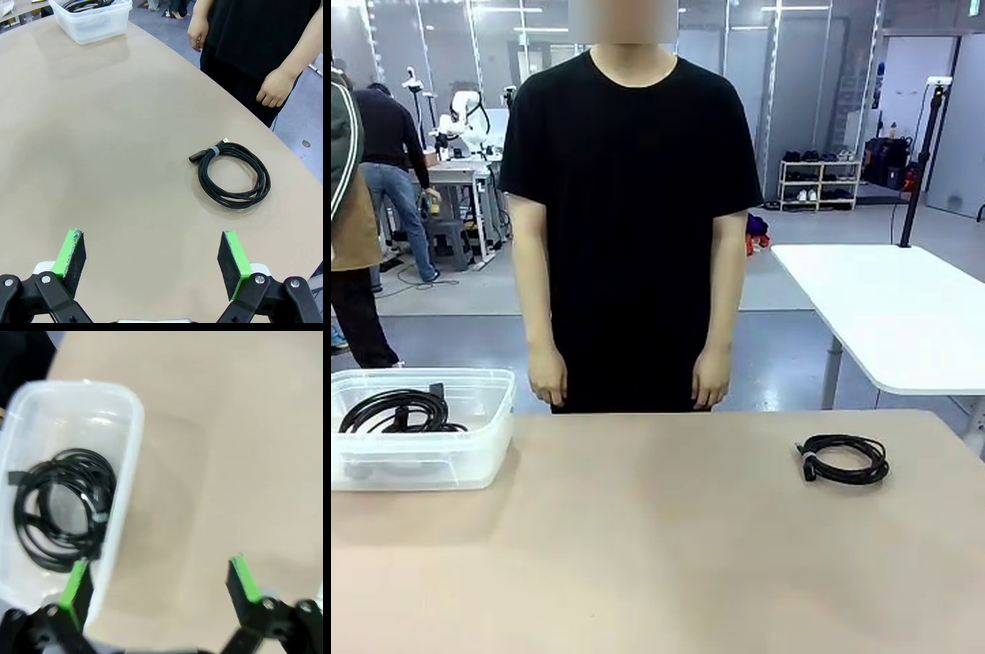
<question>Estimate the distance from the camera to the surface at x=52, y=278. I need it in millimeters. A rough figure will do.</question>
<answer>84</answer>
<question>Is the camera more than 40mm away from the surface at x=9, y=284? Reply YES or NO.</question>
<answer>YES</answer>
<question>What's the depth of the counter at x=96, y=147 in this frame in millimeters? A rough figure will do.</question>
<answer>446</answer>
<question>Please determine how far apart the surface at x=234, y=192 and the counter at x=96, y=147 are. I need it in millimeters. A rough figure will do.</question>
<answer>266</answer>
